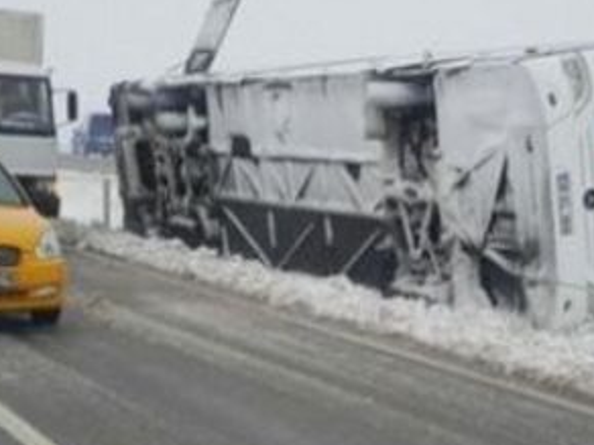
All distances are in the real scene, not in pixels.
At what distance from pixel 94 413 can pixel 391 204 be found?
6.63 metres

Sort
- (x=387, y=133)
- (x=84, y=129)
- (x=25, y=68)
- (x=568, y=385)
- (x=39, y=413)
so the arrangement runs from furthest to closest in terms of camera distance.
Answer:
(x=84, y=129)
(x=25, y=68)
(x=387, y=133)
(x=568, y=385)
(x=39, y=413)

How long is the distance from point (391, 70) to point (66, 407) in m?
6.98

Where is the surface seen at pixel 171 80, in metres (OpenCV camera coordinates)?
(-1.79, -2.03, 20.16)

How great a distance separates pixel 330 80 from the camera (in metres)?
15.8

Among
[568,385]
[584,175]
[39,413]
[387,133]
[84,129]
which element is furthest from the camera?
[84,129]

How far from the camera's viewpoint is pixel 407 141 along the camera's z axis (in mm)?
14697

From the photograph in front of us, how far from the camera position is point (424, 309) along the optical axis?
13090 mm

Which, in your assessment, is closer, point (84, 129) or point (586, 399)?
point (586, 399)

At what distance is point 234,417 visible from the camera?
8548 millimetres

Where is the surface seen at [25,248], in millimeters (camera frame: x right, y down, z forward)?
(-2305, 225, 11922)

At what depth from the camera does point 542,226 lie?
40.3 feet

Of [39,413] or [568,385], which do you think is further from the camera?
[568,385]

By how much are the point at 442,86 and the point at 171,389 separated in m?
5.32

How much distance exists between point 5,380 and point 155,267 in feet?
28.0

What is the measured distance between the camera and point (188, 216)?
19714 mm

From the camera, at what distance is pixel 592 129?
12.1m

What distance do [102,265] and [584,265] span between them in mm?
8002

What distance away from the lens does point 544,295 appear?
12.3 metres

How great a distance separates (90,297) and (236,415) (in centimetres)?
619

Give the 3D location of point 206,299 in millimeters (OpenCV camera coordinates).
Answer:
(-948, 809, 14728)

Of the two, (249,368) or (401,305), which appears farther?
(401,305)

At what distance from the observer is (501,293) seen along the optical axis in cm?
1301
